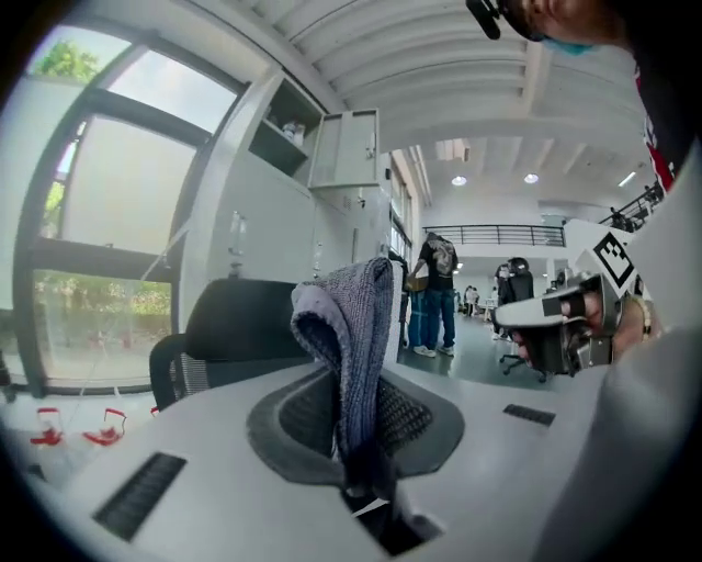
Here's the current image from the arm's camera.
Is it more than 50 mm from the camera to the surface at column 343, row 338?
yes
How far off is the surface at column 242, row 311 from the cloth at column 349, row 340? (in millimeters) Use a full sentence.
The distance separating the cloth at column 349, row 340 and the surface at column 242, row 311 is roughly 311 mm.
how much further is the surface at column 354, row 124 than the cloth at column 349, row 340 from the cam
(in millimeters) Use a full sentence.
With the cloth at column 349, row 340 set to zero depth, the surface at column 354, row 124 sits at 484 mm.
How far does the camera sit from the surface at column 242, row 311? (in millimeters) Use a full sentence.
The distance between the lens and the surface at column 242, row 311 is 301 mm.
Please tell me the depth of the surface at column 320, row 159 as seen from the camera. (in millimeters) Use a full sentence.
As far as I can tell, the surface at column 320, row 159 is 577 mm from the camera.
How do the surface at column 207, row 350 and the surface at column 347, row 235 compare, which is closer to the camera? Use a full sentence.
In the depth comparison of the surface at column 207, row 350 and the surface at column 347, row 235, the closer one is the surface at column 207, row 350.
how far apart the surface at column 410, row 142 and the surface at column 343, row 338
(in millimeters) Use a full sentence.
In the real scene, the surface at column 410, row 142 and the surface at column 343, row 338 are separated by 2185 mm, point to point.
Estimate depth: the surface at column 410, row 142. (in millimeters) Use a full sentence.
In this image, the depth of the surface at column 410, row 142 is roughly 1473 mm.
